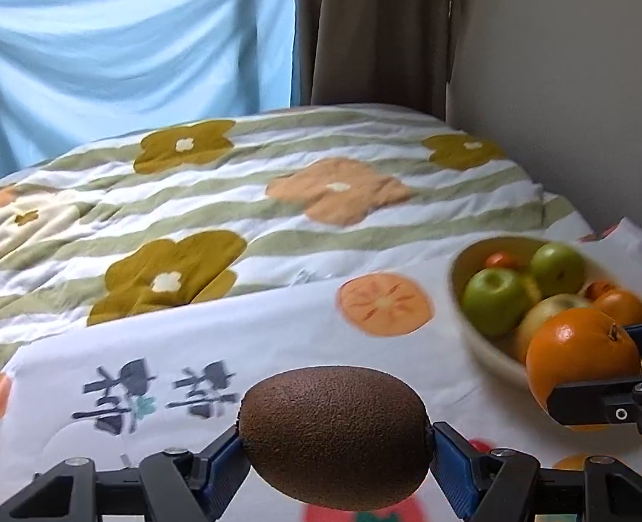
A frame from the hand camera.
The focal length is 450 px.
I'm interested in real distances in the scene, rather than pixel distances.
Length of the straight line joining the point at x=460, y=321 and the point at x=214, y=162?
approximately 85.8 centimetres
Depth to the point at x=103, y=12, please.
approximately 119.4 centimetres
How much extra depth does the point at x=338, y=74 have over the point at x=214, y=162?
approximately 38.6 centimetres
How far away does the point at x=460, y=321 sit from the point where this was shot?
approximately 32.3 centimetres
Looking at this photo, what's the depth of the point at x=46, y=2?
approximately 108.7 centimetres
